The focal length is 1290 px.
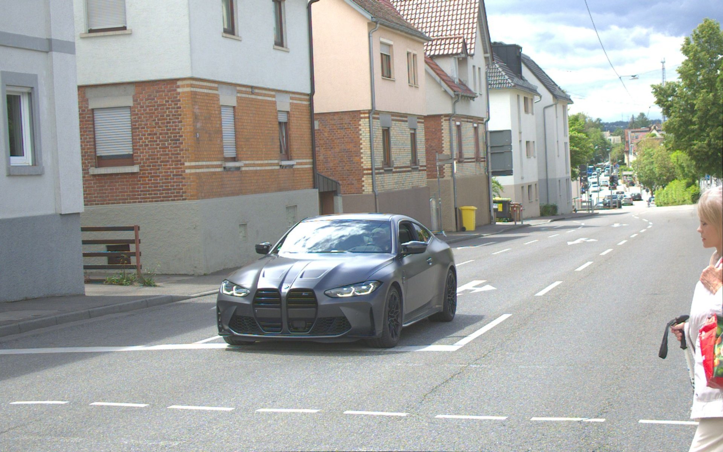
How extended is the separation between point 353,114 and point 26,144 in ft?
72.6

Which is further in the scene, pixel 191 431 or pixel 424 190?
pixel 424 190

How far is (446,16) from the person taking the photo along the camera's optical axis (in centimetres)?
6112

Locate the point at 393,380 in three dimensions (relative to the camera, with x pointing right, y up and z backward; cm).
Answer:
(30, -138, -1124)

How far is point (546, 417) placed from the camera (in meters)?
9.20

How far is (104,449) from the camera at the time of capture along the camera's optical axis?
8.31 meters

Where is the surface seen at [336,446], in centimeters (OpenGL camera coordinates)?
(-14, -142, -819)

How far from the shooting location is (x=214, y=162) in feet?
94.4

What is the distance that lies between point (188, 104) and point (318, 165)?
8216 mm

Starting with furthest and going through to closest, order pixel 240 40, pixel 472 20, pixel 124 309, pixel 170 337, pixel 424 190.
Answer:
pixel 472 20 → pixel 424 190 → pixel 240 40 → pixel 124 309 → pixel 170 337

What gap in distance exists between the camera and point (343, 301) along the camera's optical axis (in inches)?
514

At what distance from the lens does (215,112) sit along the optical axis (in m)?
28.9

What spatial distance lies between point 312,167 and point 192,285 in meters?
10.4

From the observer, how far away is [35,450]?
8170 mm

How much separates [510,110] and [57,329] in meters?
61.4

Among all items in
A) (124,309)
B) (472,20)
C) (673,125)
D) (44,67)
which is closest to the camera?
(124,309)

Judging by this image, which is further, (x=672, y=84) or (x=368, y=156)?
(x=672, y=84)

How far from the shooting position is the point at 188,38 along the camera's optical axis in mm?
28261

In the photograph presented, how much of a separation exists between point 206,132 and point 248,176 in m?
2.68

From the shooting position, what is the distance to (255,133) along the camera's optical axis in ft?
103

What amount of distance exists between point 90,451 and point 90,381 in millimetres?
3567

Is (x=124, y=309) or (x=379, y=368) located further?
(x=124, y=309)

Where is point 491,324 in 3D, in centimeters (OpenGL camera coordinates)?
(164, -127, -1607)
